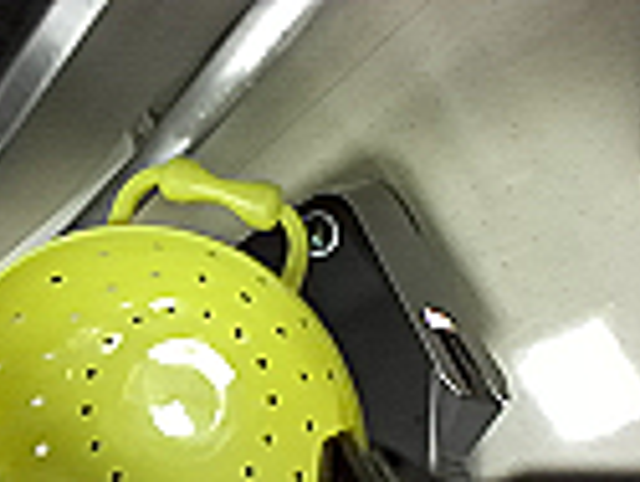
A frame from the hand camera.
**Question:** So how much further back is the spot at pixel x=596, y=320 than the spot at pixel x=401, y=423, then?
**Answer:** 20.9 cm

**Question:** distance camera the spot at pixel x=488, y=130
**Answer:** 76.1 cm

**Question:** The spot at pixel x=591, y=223 — depth?
**Answer:** 70.8 cm

**Question:** How far away does the spot at pixel x=360, y=58 sit from the point where this was shot?
**Answer:** 84.9 cm

**Question:** So how far away from us is the spot at pixel x=325, y=202 in this picture?
**Answer:** 57.3 cm

